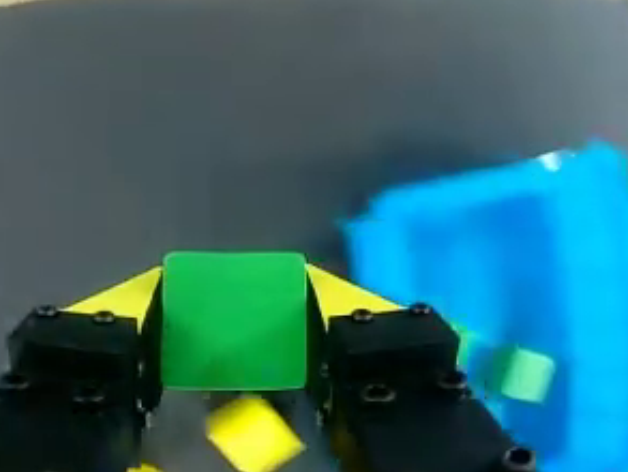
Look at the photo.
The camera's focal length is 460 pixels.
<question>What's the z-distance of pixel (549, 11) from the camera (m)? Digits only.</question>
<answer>0.324</answer>
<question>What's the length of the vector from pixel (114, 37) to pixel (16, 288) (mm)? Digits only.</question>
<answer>168</answer>
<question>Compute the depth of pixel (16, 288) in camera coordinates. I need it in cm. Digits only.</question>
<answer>21.9</answer>
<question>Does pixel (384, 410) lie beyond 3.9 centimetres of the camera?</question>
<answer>yes</answer>
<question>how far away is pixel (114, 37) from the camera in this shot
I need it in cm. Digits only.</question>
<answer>24.5</answer>
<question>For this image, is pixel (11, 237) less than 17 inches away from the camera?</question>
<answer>yes</answer>
